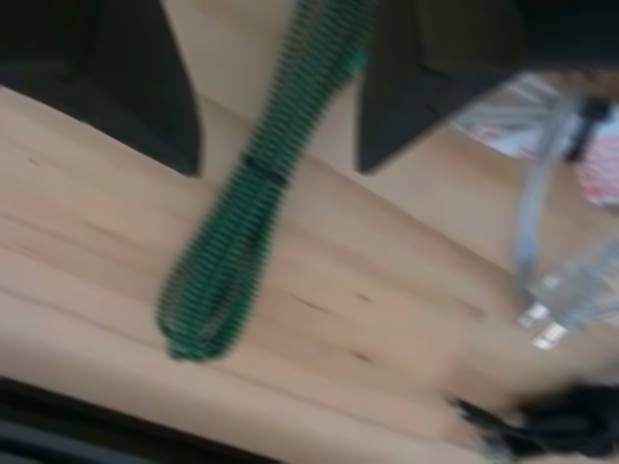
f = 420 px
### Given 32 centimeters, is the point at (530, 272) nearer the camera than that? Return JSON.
{"value": true}

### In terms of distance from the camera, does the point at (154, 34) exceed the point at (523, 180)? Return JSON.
{"value": false}

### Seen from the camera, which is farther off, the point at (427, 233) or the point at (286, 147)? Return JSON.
{"value": "point at (427, 233)"}

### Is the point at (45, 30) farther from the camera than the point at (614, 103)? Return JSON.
{"value": false}

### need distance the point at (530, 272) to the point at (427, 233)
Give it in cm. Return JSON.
{"value_cm": 4.8}

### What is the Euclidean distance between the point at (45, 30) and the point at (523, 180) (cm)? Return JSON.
{"value_cm": 18.1}

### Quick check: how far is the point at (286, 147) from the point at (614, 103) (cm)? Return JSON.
{"value_cm": 11.3}

